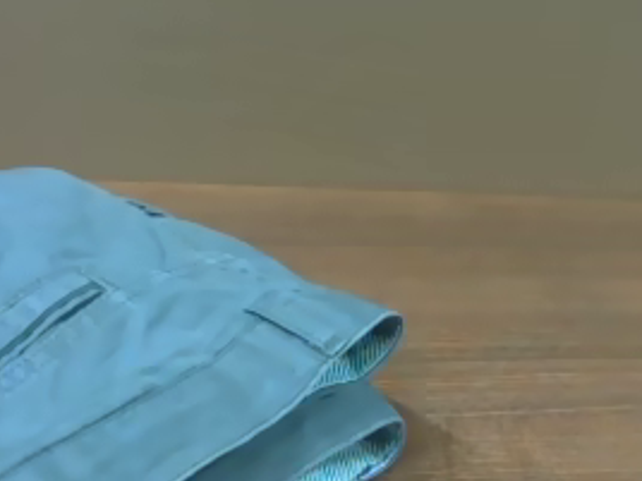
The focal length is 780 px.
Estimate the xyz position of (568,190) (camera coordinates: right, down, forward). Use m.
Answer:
(0.206, -0.042, 0.629)

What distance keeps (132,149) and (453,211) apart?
247 millimetres

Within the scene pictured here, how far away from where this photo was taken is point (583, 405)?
39.1 centimetres

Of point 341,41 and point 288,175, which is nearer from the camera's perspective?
point 341,41

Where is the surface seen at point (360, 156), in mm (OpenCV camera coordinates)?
(33, -65, 617)

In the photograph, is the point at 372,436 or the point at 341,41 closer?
the point at 372,436

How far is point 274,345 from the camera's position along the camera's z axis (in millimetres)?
312

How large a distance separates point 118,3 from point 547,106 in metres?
0.317

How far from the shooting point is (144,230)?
1.242ft

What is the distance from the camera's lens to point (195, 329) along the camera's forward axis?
318 millimetres

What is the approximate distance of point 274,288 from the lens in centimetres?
34.3

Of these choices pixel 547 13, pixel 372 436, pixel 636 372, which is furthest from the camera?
pixel 547 13

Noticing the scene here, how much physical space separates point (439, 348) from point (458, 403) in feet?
0.163

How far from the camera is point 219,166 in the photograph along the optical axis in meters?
0.623

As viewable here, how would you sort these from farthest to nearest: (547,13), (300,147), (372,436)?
(300,147) > (547,13) > (372,436)

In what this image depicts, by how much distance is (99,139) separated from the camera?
613 mm

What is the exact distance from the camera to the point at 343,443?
305mm

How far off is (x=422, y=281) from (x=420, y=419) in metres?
0.138

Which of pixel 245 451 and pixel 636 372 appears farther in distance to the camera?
pixel 636 372

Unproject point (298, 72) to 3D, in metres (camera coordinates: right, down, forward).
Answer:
(-0.014, -0.121, 0.585)

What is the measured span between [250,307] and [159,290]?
3.8 cm

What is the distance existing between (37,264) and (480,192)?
0.385 meters

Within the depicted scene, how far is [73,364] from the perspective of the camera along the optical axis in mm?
299
